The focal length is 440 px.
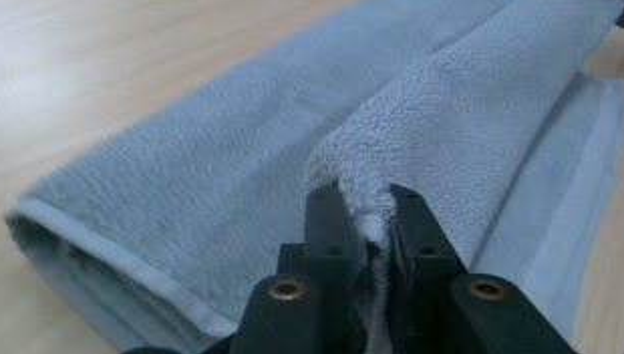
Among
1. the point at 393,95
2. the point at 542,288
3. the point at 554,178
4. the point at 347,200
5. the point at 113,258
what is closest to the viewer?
the point at 347,200

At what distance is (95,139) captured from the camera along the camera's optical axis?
8.49 inches

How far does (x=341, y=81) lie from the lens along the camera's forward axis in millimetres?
271

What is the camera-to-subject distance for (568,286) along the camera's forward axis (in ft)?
0.696

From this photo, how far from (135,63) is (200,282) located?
0.535 ft

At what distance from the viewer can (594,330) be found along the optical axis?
0.200 m

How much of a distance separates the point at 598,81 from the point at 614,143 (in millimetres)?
74

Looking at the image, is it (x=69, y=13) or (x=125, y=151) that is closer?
(x=125, y=151)

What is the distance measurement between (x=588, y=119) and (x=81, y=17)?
1.165 feet

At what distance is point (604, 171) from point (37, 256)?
0.321 metres

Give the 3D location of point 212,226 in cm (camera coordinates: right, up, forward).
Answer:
(-3.9, -1.9, 17.0)

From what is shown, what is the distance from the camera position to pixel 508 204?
228 millimetres

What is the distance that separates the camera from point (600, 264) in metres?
0.230

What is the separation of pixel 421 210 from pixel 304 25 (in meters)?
0.271

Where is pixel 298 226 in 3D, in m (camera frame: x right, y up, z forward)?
(-0.006, -0.021, 0.187)

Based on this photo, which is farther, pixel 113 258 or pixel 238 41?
pixel 238 41

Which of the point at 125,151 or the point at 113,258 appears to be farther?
the point at 125,151

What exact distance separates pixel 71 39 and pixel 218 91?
4.13 inches

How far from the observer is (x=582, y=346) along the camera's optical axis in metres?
0.192

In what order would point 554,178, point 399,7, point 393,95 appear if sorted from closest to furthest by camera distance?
1. point 393,95
2. point 554,178
3. point 399,7

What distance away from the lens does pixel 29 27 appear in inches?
10.29

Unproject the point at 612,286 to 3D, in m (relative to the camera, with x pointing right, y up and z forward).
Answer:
(0.157, -0.057, 0.222)

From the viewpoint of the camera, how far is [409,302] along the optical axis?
0.075 meters
